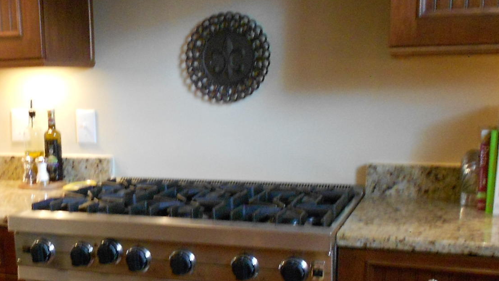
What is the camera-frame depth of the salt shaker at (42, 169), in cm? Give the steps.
Edge pixels: (43, 156), (43, 186)
Physical size across the view ≈ 11.3 cm
Size in the image = 186 - 156 = 30 px
Focal length ≈ 700 px
Depth = focal length * physical size / size in the image = 700 * 11.3 / 30 = 263.7 cm
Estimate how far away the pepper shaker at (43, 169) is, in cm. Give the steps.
Edge pixels: (43, 156), (43, 186)
Physical size across the view ≈ 11.4 cm
Size in the image = 186 - 156 = 30 px
Depth = focal length * physical size / size in the image = 700 * 11.4 / 30 = 266.0 cm
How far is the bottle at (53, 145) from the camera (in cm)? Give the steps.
Edge pixels: (49, 109), (56, 181)
Physical size across the view ≈ 27.4 cm
Size in the image = sqrt((56 - 49)^2 + (181 - 109)^2) = 72 px
Depth = focal length * physical size / size in the image = 700 * 27.4 / 72 = 266.4 cm
